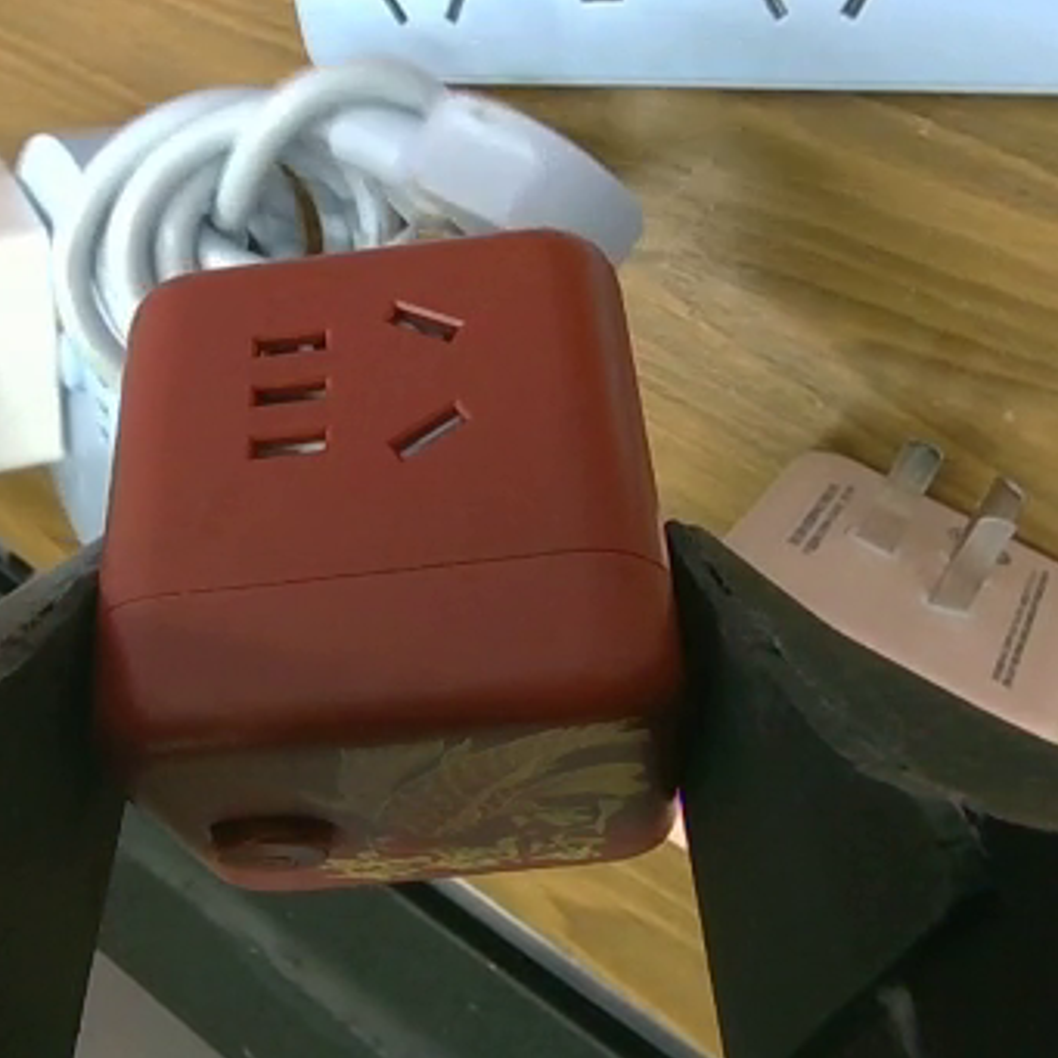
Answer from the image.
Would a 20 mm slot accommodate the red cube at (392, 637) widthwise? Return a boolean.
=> False
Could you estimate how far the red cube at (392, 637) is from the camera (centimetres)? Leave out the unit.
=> 11.0
